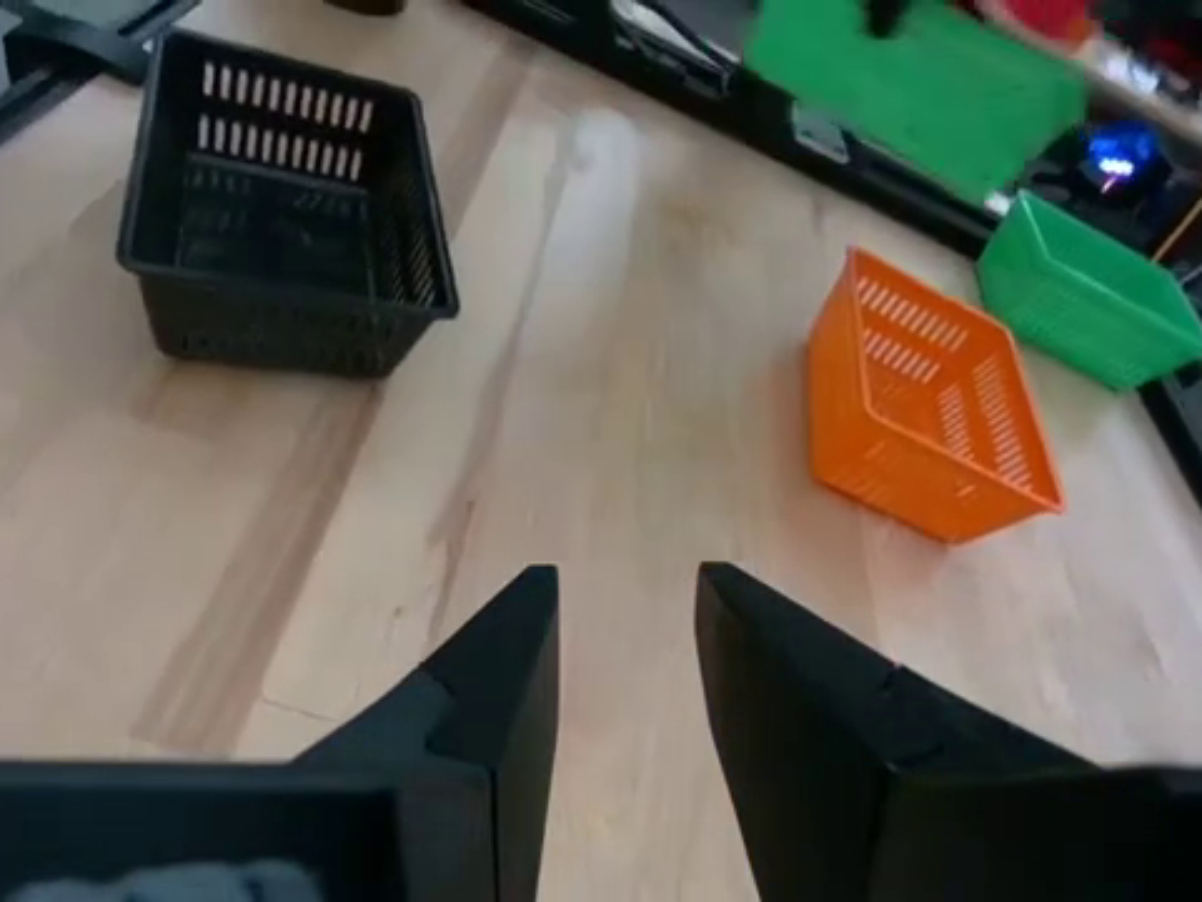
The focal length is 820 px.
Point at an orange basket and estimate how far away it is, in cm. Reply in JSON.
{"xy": [930, 449], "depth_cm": 36.0}
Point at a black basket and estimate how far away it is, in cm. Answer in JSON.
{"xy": [284, 249], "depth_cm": 35.3}
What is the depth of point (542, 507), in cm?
32.0
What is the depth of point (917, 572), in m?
0.388
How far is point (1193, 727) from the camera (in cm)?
39.6
